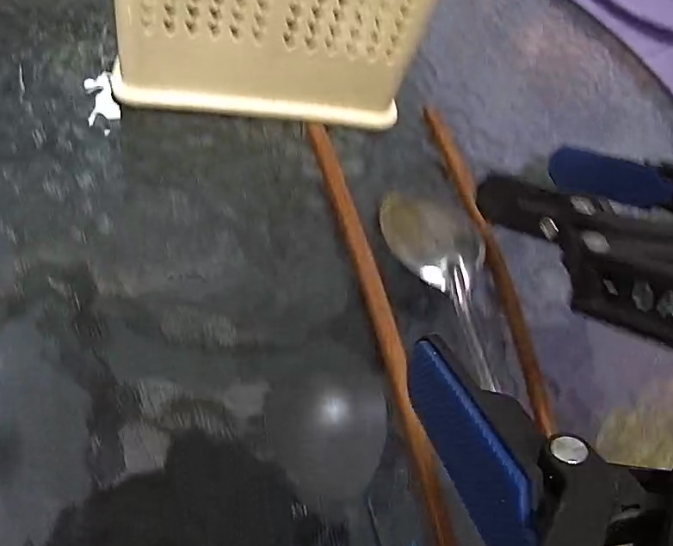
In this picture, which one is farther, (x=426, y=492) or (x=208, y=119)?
(x=208, y=119)

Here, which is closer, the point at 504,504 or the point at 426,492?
the point at 504,504

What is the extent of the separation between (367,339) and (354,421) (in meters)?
0.030

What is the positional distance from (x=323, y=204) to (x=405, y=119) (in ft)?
0.266

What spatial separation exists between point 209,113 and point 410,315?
0.122 metres

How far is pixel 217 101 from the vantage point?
215mm

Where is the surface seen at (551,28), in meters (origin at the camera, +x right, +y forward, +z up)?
(0.206, 0.415, 0.205)

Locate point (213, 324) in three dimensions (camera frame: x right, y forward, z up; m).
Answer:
(-0.038, 0.162, -0.017)

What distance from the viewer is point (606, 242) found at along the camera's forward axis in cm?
12.4

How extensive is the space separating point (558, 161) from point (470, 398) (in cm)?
15.7

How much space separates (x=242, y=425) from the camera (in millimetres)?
146

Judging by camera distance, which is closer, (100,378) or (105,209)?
(100,378)

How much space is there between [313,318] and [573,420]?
0.107 metres

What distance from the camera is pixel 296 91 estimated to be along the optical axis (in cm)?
22.0

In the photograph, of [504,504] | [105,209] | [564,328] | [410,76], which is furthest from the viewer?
[410,76]

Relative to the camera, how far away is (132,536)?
119 mm

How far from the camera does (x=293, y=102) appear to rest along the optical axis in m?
0.224

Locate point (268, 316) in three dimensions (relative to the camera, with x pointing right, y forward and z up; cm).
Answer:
(-2.2, 16.9, -1.4)

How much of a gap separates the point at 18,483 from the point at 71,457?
0.017 m

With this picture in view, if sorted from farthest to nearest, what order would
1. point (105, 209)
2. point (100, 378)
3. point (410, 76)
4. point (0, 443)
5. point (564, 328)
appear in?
point (410, 76)
point (564, 328)
point (105, 209)
point (100, 378)
point (0, 443)

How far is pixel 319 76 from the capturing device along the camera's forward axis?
0.215m

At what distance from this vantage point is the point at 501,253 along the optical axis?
21.8 cm

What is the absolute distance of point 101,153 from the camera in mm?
189
